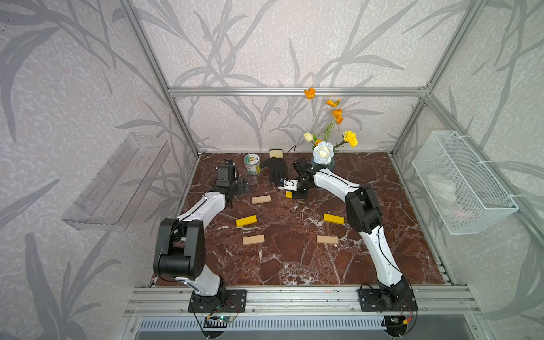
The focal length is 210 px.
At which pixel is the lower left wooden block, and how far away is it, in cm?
(258, 238), 89.2 cm
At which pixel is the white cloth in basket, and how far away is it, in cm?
(444, 191), 77.4 cm
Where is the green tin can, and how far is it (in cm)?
(252, 161), 108.5 cm
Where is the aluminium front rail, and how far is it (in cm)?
(142, 301), 76.7 cm
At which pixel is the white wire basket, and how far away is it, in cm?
(455, 184), 78.5 cm
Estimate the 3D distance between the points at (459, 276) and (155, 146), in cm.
135.3
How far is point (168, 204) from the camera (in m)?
1.006
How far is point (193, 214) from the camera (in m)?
0.521
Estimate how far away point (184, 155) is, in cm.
115.5
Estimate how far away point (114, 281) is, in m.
0.691
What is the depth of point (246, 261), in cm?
84.5
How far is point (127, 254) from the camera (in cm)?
75.1
